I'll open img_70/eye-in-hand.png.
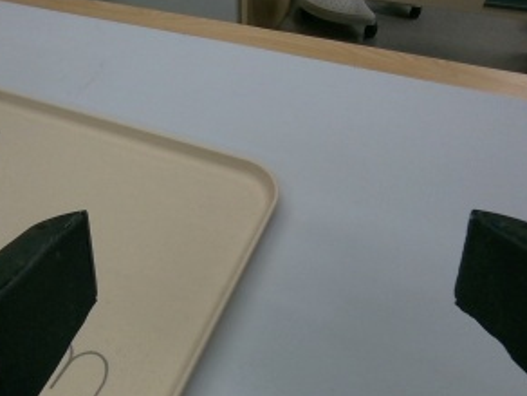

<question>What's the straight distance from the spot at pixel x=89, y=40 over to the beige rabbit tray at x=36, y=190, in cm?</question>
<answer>roughly 24 centimetres</answer>
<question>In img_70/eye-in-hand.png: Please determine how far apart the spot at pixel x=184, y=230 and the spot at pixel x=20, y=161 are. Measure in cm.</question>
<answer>15 centimetres or so.</answer>
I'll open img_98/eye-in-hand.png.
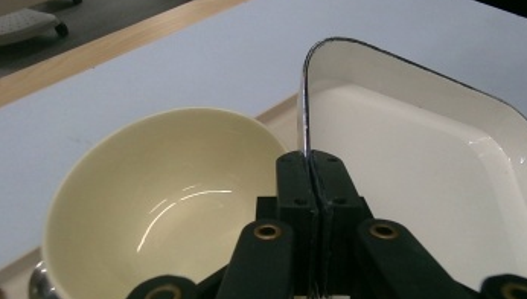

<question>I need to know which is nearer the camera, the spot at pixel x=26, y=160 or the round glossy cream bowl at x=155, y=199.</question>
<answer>Going with the round glossy cream bowl at x=155, y=199.</answer>
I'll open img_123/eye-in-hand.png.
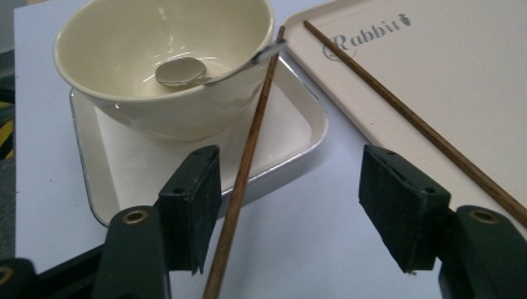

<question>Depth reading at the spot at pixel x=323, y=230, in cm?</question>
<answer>15 centimetres, roughly.</answer>
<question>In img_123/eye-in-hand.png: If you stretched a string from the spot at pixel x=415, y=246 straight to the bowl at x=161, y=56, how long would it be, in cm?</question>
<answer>That's roughly 20 centimetres.</answer>
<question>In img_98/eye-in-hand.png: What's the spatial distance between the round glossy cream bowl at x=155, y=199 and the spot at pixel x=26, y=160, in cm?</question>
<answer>It comes to 13 centimetres.</answer>
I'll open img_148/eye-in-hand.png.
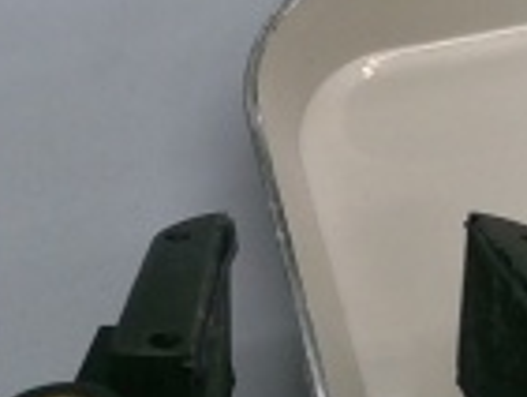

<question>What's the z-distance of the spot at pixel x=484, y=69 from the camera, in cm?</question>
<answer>That's 16 centimetres.</answer>
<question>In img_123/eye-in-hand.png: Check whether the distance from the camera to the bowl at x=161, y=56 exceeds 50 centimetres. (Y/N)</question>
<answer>N.</answer>
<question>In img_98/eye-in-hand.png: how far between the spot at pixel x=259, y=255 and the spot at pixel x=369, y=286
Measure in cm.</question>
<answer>approx 2 centimetres</answer>
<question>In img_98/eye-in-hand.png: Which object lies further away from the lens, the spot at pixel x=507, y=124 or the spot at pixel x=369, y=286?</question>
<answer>The spot at pixel x=507, y=124.</answer>
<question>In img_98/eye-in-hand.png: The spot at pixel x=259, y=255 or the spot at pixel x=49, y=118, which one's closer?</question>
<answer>The spot at pixel x=259, y=255 is nearer.</answer>
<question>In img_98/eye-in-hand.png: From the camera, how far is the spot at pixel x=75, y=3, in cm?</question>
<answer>181 centimetres or so.</answer>
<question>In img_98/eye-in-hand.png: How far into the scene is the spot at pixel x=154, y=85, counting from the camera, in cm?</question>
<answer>It's about 33 centimetres away.</answer>
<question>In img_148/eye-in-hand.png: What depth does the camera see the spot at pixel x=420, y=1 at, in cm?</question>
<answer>16 centimetres, roughly.</answer>
